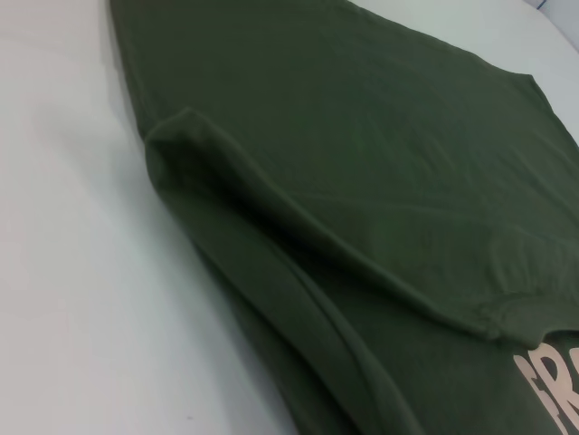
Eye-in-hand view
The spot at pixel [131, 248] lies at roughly 0.216 m from the camera.
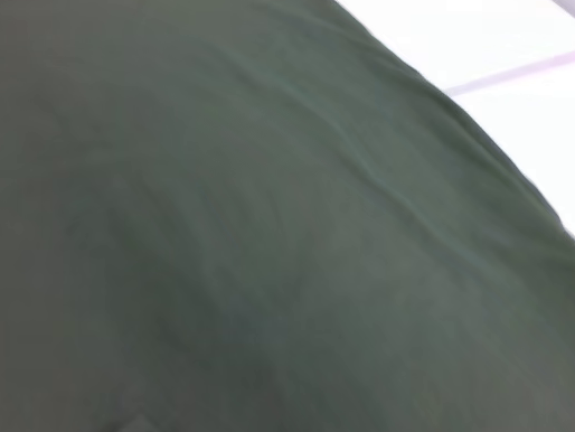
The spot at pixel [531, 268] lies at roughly 0.412 m from the camera.
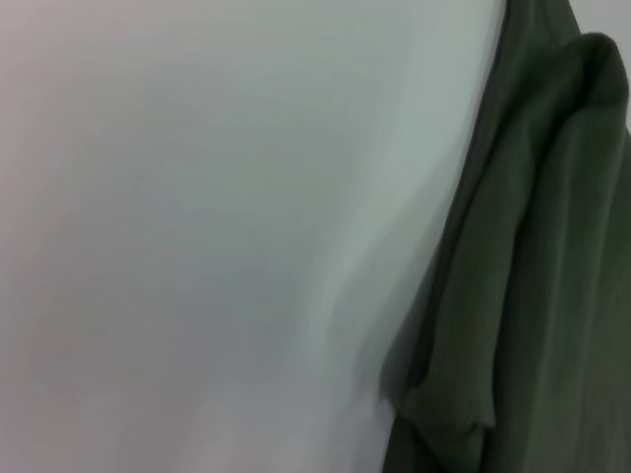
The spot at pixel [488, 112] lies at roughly 0.244 m from the camera.
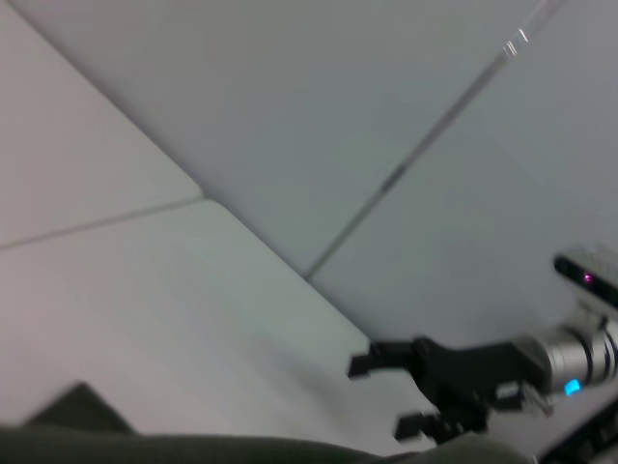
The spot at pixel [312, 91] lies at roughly 0.746 m from the camera.
